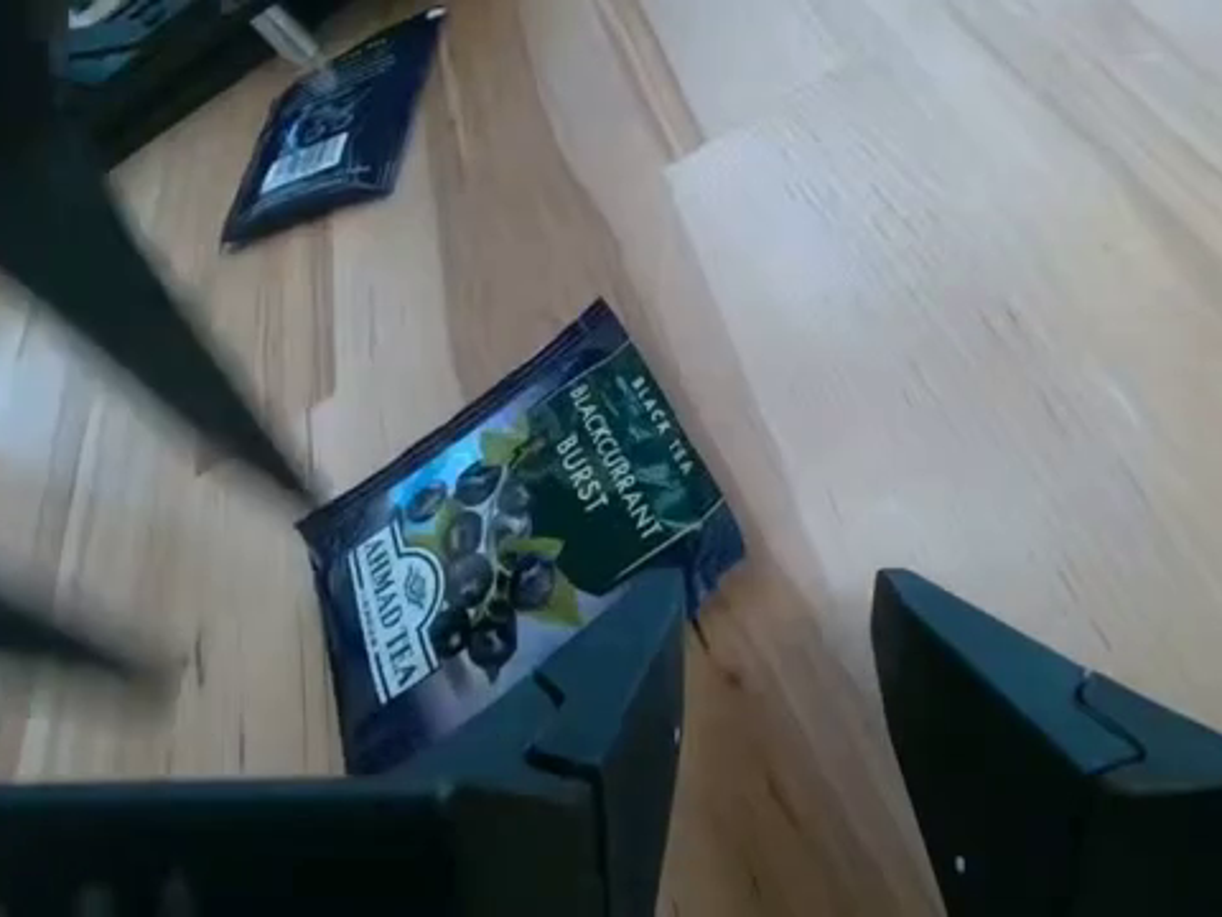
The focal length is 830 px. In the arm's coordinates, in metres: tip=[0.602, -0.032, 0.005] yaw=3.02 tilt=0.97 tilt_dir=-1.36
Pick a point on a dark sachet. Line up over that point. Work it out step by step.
Dark sachet: pixel (487, 543)
Spot straight below the gripper: (814, 618)
Offset right in the picture ~ -0.056 m
Offset up in the picture ~ 0.020 m
Picture right, in the arm's axes = (cos(yaw), sin(yaw)) = (cos(3.02), sin(3.02)) = (-0.993, 0.121)
Picture up, in the arm's axes = (-sin(yaw), cos(yaw)) = (-0.121, -0.993)
Move = offset right * picture right + offset up * picture up = -0.056 * (-0.993, 0.121) + 0.020 * (-0.121, -0.993) = (0.053, -0.027) m
Target = tip + move = (0.602, -0.032) + (0.053, -0.027) = (0.655, -0.059) m
Distance to move = sqrt(0.053**2 + (-0.027)**2) = 0.059 m
Lined up already (within 0.02 m)? 0.059 >= 0.02, so no
